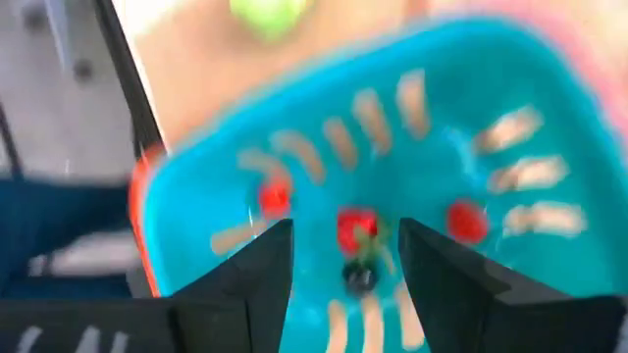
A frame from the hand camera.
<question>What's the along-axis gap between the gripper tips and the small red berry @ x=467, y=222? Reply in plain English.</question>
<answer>The small red berry @ x=467, y=222: 8.2 centimetres.</answer>
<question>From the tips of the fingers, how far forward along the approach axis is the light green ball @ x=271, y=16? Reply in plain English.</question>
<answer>The light green ball @ x=271, y=16 is 14.4 centimetres ahead.</answer>
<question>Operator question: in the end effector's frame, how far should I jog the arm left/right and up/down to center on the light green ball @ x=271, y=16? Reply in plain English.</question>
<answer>You'd move 4.3 centimetres to the left and 8.2 centimetres up.</answer>
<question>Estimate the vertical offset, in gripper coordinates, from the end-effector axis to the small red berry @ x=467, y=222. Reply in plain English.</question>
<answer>The TCP, moving up or down in gripper coordinates to center on the small red berry @ x=467, y=222, needs to go 4.1 centimetres down.</answer>
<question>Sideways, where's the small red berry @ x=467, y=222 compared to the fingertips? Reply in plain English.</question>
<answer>It's 8.3 centimetres to the right.</answer>
